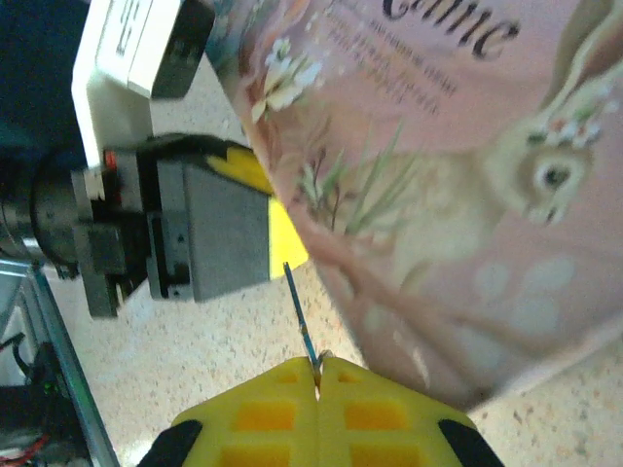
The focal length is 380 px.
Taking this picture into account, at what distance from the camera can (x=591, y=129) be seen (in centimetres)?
7.9

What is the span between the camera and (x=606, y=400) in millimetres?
131

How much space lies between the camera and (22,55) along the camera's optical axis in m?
0.549

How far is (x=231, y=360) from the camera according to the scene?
260 mm

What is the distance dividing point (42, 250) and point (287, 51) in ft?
0.452

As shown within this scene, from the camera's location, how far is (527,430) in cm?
14.3

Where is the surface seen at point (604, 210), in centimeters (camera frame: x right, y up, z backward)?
(5.7, 0.5, -7.4)

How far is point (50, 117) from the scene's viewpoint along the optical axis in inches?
23.39

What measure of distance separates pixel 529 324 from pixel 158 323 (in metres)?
0.317

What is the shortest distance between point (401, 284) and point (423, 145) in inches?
1.51

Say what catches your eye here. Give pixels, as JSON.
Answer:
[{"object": "thin dark metal key", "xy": [299, 311]}]

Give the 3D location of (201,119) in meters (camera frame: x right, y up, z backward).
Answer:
(-0.109, 0.116, -0.372)

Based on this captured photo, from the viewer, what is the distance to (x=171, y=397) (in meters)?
0.293

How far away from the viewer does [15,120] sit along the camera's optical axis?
0.568 metres

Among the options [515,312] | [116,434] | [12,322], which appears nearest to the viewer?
[515,312]

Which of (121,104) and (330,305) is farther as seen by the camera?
(330,305)

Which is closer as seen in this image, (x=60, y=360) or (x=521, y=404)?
(x=521, y=404)

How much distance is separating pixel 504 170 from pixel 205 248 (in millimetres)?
111
